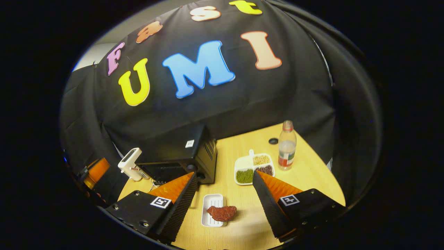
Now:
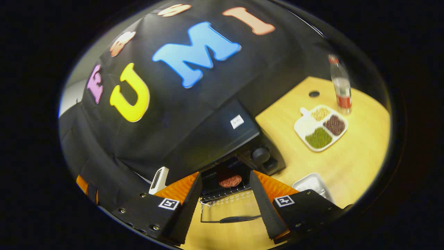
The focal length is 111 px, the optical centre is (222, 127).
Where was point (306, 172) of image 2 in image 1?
[222, 193]
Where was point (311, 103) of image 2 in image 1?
[263, 148]
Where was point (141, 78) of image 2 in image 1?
[148, 76]
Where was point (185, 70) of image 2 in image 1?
[182, 83]
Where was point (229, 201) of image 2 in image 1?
hidden
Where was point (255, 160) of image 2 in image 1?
[187, 170]
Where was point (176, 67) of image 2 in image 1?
[176, 77]
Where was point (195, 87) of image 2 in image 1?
[184, 99]
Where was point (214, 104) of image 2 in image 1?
[192, 117]
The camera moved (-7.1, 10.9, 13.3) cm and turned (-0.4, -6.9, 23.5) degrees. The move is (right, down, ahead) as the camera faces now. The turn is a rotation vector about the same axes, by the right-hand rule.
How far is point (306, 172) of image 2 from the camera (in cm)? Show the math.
Same point in image 1: (222, 193)
Lens distortion: too large to triangulate
Depth ≈ 20.6 cm
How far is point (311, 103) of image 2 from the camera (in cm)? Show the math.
Same point in image 1: (263, 148)
Lens distortion: too large to triangulate
Depth ≈ 32.8 cm
